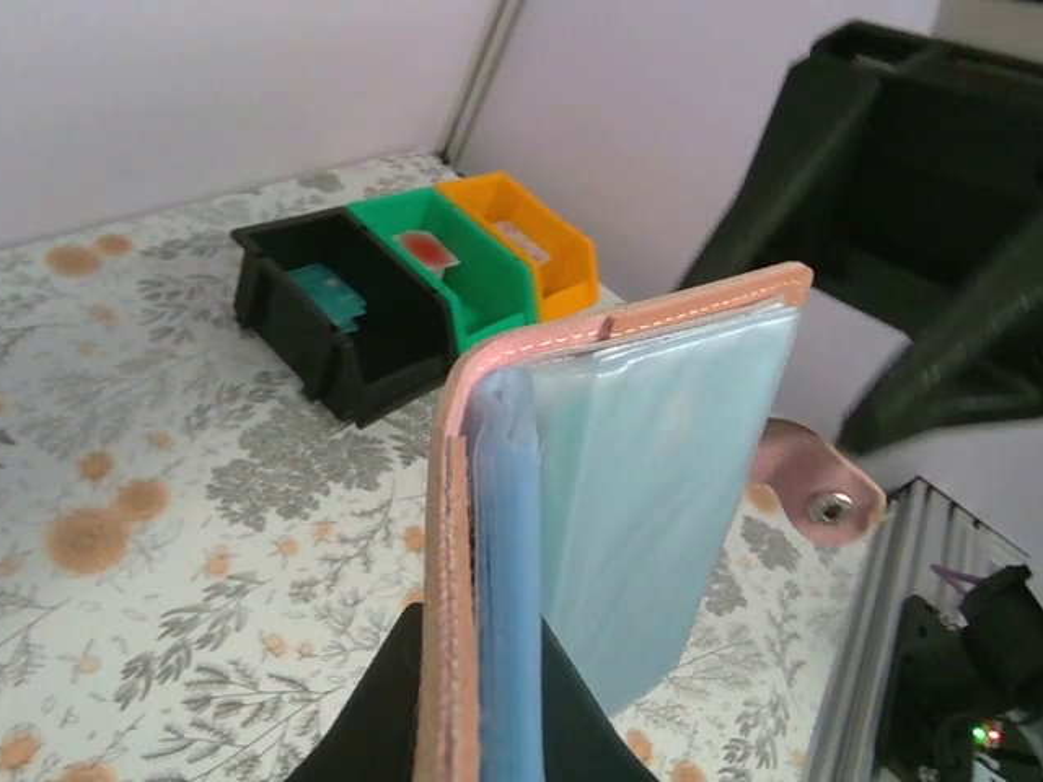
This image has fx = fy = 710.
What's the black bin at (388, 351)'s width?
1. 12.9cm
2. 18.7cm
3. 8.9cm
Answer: 1.
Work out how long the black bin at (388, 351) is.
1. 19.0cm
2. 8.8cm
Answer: 1.
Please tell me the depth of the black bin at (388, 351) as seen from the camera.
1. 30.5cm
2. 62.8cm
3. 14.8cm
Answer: 2.
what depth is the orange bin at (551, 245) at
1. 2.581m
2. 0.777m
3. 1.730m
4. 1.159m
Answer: 2.
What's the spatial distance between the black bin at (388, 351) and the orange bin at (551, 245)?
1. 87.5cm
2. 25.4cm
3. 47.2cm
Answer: 2.
